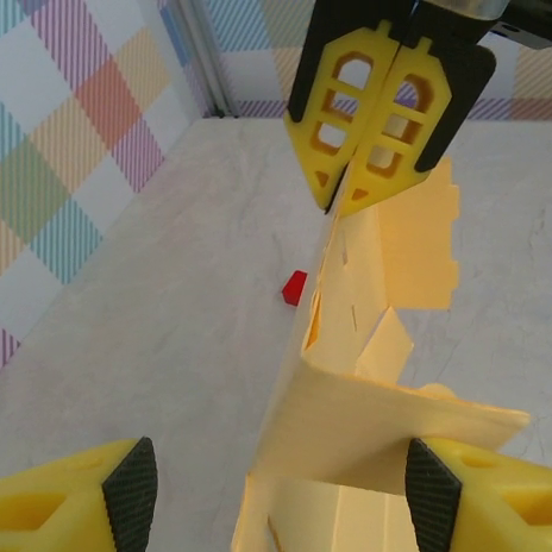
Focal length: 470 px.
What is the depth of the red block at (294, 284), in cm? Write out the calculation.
True size ≈ 3.6 cm
Edge pixels: (288, 303), (299, 271)
Size in pixels = √((299 - 288)² + (303 - 271)²) = 34 px
Distance from the camera = focal length · true size / size in pixels = 470 · 3.6 / 34 = 49.8 cm
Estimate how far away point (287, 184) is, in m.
0.620
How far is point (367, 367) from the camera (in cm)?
26.7
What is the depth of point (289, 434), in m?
0.088
